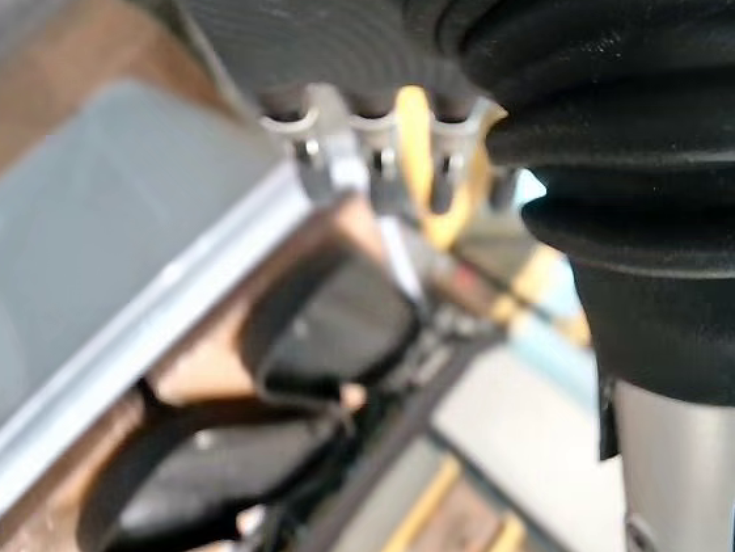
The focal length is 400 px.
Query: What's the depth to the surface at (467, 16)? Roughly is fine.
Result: Estimated at 64 millimetres.
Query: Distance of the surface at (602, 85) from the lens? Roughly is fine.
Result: Somewhere near 54 millimetres.
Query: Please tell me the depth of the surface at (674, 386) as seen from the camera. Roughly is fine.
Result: Looks like 69 millimetres.
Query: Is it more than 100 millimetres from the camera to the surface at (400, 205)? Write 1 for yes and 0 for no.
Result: 1
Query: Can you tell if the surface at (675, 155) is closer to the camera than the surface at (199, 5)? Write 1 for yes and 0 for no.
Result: 1
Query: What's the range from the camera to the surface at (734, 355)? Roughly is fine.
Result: About 61 millimetres.
